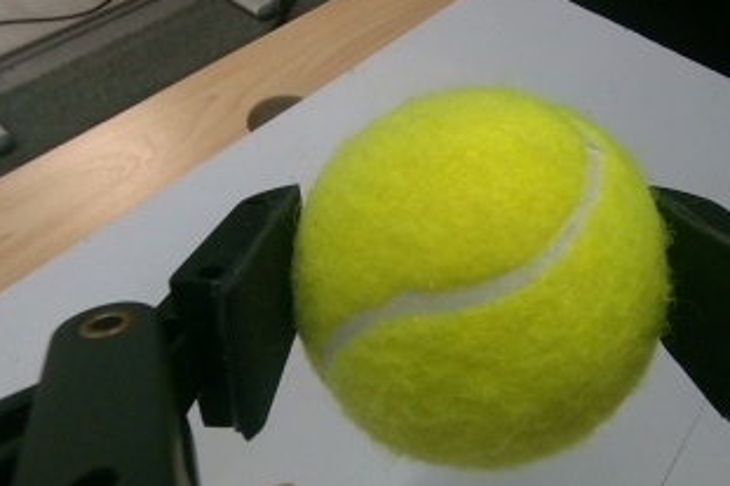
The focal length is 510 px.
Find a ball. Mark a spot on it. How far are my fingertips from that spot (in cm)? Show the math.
Where the fingertips would meet: pixel (461, 243), depth ≈ 10.8 cm
Ball: pixel (480, 273), depth ≈ 7.6 cm
Ahead = object depth - fingertip depth = 7.6 - 10.8 = -3.2 cm
Right of the fingertips ≈ 0.1 cm
Down from the fingertips ≈ 0.6 cm
Straight-line distance = sqrt(ahead^2 + right^2 + down^2) = sqrt((-3.2)^2 + 0.1^2 + 0.6^2) = 3.3 cm
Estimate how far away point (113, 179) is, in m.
0.33
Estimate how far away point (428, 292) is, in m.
0.08
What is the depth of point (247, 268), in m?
0.08
